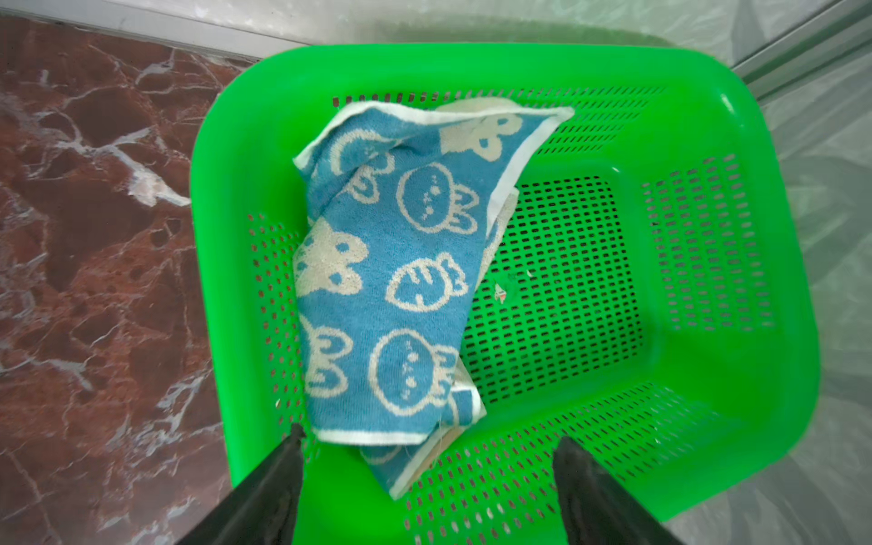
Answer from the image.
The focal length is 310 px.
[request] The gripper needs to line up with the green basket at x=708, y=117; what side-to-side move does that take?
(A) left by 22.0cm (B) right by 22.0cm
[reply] B
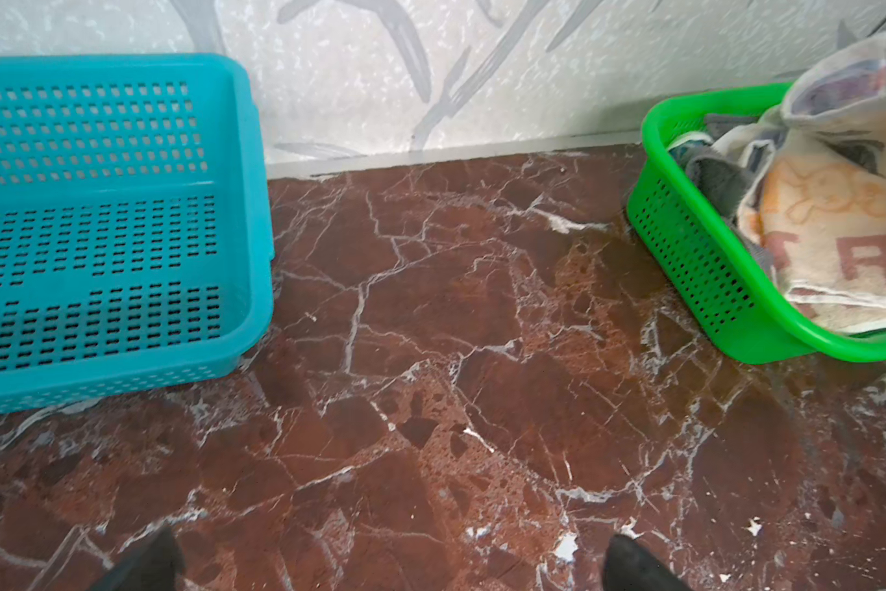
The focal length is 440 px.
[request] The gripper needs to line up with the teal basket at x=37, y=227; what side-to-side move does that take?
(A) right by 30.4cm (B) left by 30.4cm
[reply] B
